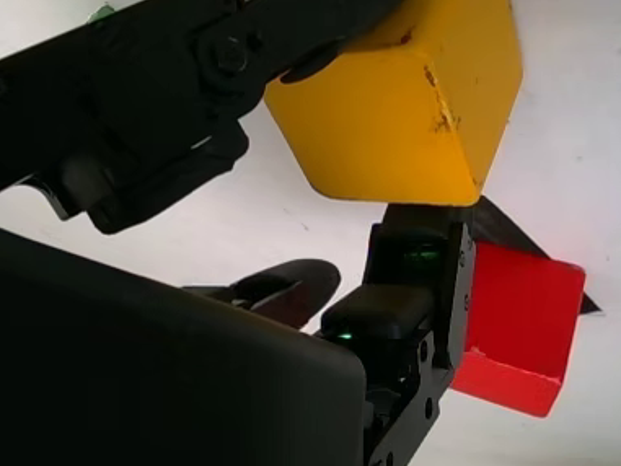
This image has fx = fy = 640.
From the camera's point of view, is the yellow block at (x=403, y=98) or the point at (x=600, y=395) farther away?
the point at (x=600, y=395)
Compute the depth of the point at (x=186, y=250) in camera coordinates. (in cm) Roughly is fine.
40 centimeters
is the point at (x=559, y=56) closer than 40 centimeters to the camera
Return a boolean.
true
Please compare the point at (x=587, y=57) and the point at (x=349, y=253) and say which is nearer to the camera.
the point at (x=587, y=57)
